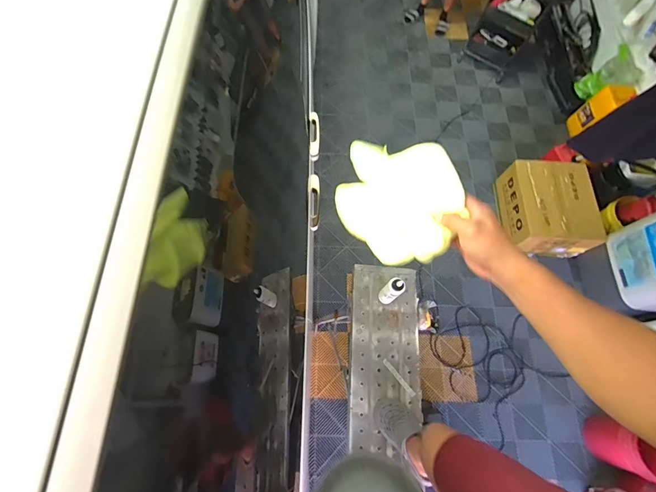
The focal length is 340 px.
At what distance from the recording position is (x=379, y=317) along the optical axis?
49.18 inches

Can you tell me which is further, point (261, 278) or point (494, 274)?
point (261, 278)

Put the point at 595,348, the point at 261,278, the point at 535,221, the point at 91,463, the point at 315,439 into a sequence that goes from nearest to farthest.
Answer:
the point at 91,463 < the point at 595,348 < the point at 261,278 < the point at 315,439 < the point at 535,221

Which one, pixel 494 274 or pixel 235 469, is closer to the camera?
pixel 494 274

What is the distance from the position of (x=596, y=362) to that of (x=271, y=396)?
31.32 inches

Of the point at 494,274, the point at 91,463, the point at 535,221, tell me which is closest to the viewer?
the point at 91,463

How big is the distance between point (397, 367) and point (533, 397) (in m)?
1.241

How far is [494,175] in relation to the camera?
2.448 metres

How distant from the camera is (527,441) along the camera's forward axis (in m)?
1.860

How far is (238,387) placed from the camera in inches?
34.94

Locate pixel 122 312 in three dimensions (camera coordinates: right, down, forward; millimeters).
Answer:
(-220, 71, 346)

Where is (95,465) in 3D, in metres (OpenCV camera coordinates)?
(-0.216, 0.204, 0.298)

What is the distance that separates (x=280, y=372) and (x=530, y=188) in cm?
193.8

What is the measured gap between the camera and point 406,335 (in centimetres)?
122.8

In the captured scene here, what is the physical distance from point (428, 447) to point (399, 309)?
604mm

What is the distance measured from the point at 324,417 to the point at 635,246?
6.119 ft

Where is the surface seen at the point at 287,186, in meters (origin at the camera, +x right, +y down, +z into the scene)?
(-0.181, -0.257, 1.471)

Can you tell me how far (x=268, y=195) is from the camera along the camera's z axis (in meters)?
1.418

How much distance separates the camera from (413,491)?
409mm

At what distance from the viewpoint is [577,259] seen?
2.117 meters

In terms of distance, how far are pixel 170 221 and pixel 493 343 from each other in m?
2.013

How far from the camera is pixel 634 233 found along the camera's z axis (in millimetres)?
1807
